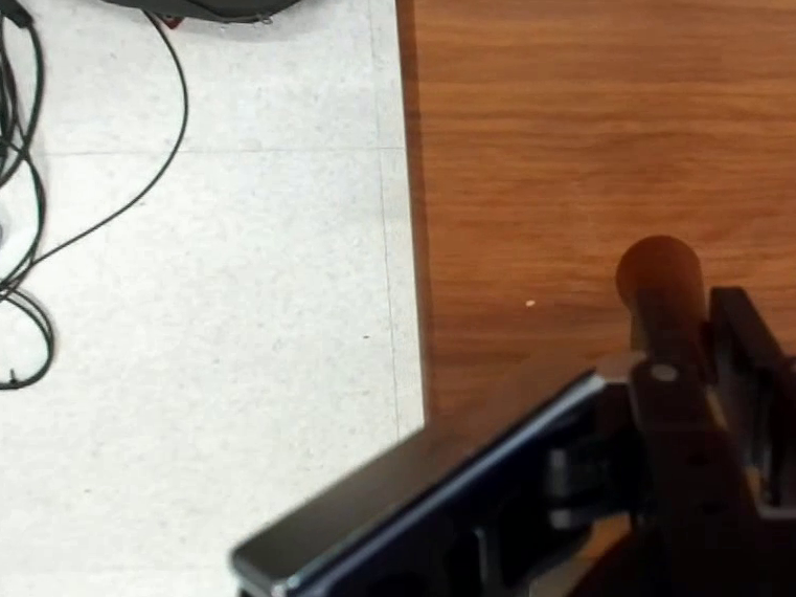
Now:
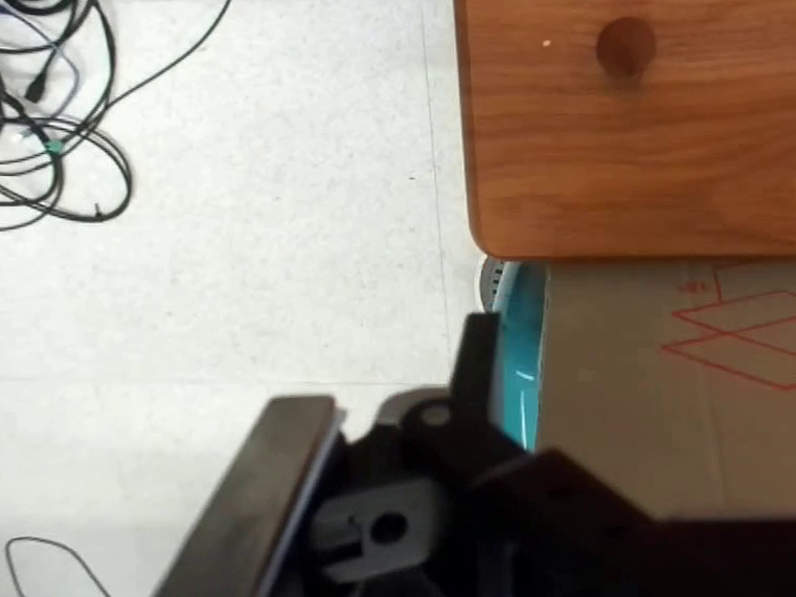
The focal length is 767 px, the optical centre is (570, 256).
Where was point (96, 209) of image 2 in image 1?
[11, 376]
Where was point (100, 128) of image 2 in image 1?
[23, 287]
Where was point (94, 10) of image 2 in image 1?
[25, 164]
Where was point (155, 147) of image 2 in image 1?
[83, 306]
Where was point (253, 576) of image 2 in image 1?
on the gripper
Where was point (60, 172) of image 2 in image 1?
out of view
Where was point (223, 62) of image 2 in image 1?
[163, 217]
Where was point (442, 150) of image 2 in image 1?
[401, 306]
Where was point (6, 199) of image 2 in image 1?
out of view
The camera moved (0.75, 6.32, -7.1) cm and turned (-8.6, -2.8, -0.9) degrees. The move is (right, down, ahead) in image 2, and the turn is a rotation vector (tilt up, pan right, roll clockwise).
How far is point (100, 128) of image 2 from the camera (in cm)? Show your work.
Match in image 1: (23, 287)
Lens distortion: small
With the camera's turn undone = (23, 287) rotated by (8.6, 2.8, 0.9) degrees = (75, 164)
Shift in y = 164 − 128 = 36 px
Pixels from centre = 164 − 256 = -92 px
Depth = (focal length × move down − pixels from centre × move ahead) ÷ shift = (767 × 6.32 − (-92) × (-7.1)) ÷ 36 = (4847.44 − 653.2) ÷ 36 = 4194.24 ÷ 36 = 116.5 cm
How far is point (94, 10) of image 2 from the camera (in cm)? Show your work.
Match in image 1: (25, 164)
Lens distortion: small
With the camera's turn undone = (25, 164) rotated by (8.6, 2.8, 0.9) degrees = (67, 41)
Shift in y = 41 − 10 = 31 px
Pixels from centre = 41 − 256 = -215 px
Depth = (focal length × move down − pixels from centre × move ahead) ÷ shift = (767 × 6.32 − (-215) × (-7.1)) ÷ 31 = (4847.44 − 1526.5) ÷ 31 = 3320.94 ÷ 31 = 107.1 cm
